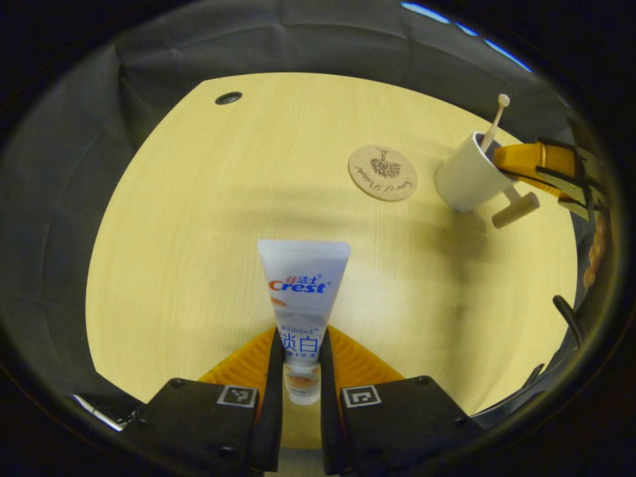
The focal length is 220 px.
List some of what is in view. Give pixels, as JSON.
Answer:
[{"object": "toothpaste", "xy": [303, 298]}]

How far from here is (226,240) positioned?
0.690 ft

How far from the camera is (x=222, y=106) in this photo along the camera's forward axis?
0.261 m

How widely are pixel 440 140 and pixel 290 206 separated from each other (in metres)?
0.257

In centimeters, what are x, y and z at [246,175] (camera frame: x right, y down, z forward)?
(-8.3, -8.6, 23.0)

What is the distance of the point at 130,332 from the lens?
0.165m

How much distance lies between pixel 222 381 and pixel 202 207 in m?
0.210

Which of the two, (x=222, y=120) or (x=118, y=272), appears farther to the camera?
(x=222, y=120)

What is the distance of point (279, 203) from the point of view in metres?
0.224

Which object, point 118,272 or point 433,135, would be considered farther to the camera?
point 433,135

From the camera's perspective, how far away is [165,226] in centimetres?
20.8

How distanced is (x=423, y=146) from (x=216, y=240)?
302 mm

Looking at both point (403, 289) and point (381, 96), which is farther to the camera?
point (381, 96)

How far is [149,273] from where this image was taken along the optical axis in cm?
19.2

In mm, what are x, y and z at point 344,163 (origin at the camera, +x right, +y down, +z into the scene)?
(34, -103, 241)

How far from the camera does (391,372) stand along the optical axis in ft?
0.269

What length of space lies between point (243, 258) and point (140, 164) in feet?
0.837

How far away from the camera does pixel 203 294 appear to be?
0.194m
